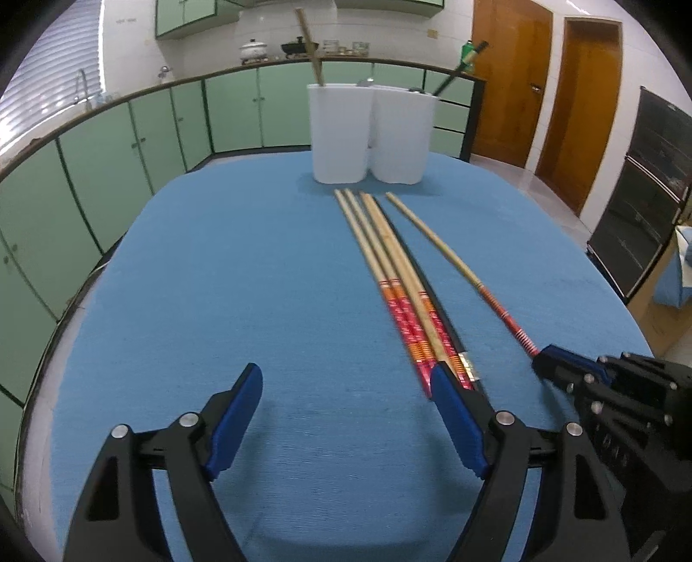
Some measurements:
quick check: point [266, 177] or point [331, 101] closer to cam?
The closer one is point [331, 101].
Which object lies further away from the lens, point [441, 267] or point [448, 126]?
Point [448, 126] is further.
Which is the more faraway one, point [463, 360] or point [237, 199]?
Point [237, 199], it's more distant.
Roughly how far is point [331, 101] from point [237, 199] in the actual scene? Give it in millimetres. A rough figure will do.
It's about 152 millimeters.
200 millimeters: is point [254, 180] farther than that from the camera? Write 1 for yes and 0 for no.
1
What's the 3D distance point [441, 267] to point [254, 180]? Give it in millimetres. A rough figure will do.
The distance is about 258 millimeters.
